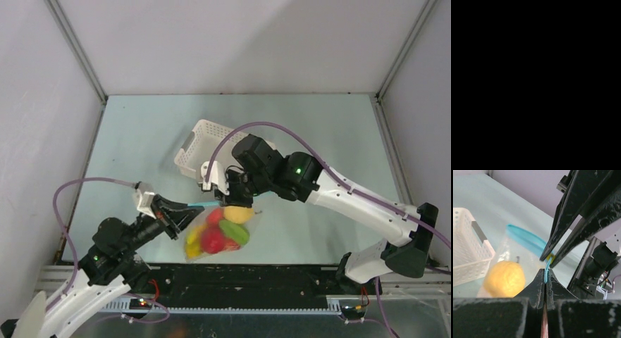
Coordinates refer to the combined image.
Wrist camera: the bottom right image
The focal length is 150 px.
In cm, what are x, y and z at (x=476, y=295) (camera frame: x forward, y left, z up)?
(37.3, 14.5, -10.1)

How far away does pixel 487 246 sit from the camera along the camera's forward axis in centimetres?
38.3

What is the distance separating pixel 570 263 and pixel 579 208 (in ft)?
1.55

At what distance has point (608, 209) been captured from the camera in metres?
0.12

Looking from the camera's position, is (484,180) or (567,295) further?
(484,180)

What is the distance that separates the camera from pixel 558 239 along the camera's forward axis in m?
0.15

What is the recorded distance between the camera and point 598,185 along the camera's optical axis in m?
0.11

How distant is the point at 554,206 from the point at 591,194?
0.76 metres

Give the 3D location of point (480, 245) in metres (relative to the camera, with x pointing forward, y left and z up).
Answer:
(0.419, 0.152, 0.022)

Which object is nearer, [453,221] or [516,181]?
[453,221]

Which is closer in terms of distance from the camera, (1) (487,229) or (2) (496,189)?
(1) (487,229)

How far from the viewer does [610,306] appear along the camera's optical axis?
3.2cm

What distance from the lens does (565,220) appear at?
142mm

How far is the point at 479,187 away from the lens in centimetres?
74.8

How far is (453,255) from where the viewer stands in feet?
1.40

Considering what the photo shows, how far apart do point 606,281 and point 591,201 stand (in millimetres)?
522

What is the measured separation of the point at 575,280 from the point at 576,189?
1.442ft
